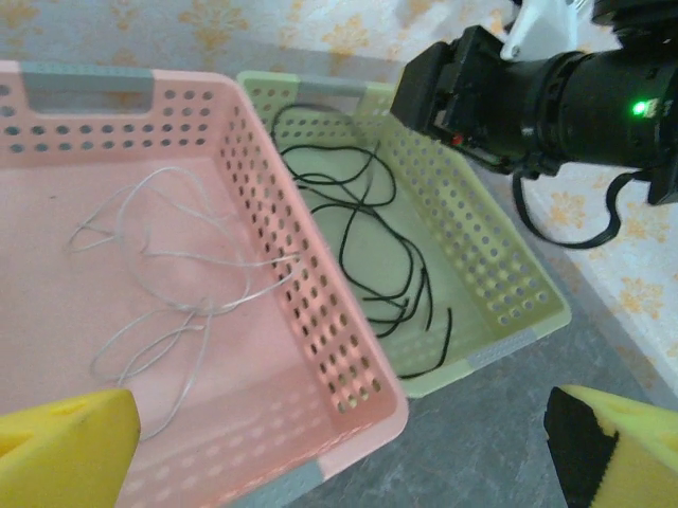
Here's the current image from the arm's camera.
How much do the fingers need to go left or right to get in line with the pink basket located at [318, 319]? Report lengths in millimetres. Return JSON. Count right as positive.
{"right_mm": -15}
Going 100 mm along the direction the fingers point: short of the pink basket located at [318, 319] still? Return JSON.
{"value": true}
